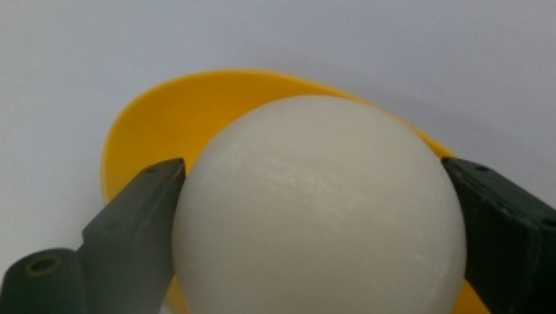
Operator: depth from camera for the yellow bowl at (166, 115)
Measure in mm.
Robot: 125
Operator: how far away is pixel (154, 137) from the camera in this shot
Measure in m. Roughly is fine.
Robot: 0.12
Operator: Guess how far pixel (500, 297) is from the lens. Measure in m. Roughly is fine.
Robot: 0.07
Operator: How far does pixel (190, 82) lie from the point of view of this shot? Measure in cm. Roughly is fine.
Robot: 12
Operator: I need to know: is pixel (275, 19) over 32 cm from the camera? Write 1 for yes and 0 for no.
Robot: 0
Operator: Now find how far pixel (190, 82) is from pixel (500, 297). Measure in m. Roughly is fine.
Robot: 0.10
